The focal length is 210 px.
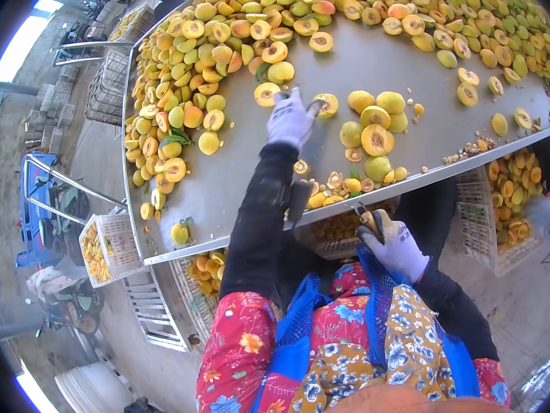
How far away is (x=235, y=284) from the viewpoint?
306 millimetres

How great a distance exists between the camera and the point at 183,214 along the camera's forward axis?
1.962ft

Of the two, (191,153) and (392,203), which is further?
(392,203)

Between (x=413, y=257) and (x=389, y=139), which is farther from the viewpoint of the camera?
(x=389, y=139)

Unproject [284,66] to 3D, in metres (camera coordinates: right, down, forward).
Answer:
(0.017, -0.352, 0.445)

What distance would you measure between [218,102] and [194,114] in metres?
0.077

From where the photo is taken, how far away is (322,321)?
10.70 inches

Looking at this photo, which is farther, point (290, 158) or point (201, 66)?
point (201, 66)

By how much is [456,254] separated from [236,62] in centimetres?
113.8

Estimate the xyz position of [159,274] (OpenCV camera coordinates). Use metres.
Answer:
(-0.713, 0.412, 1.106)

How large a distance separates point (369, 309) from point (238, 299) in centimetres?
19.8

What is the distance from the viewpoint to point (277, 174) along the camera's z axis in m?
0.327

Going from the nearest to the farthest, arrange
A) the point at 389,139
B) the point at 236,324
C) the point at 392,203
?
the point at 236,324 → the point at 389,139 → the point at 392,203

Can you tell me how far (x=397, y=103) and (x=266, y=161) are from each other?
0.993 ft

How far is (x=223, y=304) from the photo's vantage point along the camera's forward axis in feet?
0.858

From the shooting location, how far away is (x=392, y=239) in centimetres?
29.9

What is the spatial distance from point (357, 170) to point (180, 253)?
1.698ft

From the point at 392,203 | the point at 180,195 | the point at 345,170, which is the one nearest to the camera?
the point at 345,170

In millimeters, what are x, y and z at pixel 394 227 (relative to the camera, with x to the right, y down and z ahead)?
(195, 34, 305)

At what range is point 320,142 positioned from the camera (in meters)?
0.463

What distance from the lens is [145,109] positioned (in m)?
0.548

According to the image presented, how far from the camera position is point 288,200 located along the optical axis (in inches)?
13.51

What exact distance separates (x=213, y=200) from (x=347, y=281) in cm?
39.6
